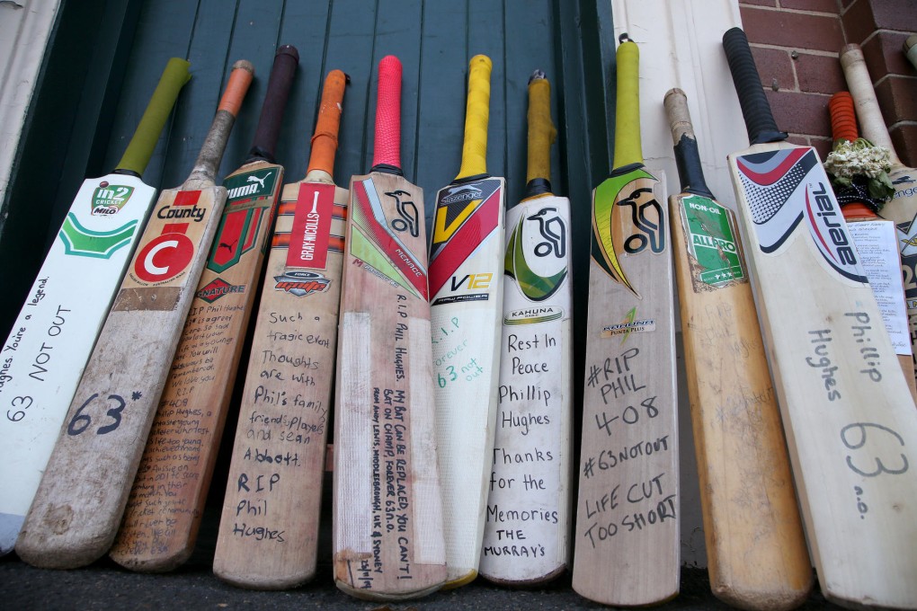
1. I need the length of the green bat grip at x=627, y=105. (Unit: metres) A rough figure will do. Just the number.
0.3
2. Distance between the green bat grip at x=627, y=105 and the pink bat grip at x=387, y=113 please
(Unit: metres) A rough figure will do. Just the number.
0.6
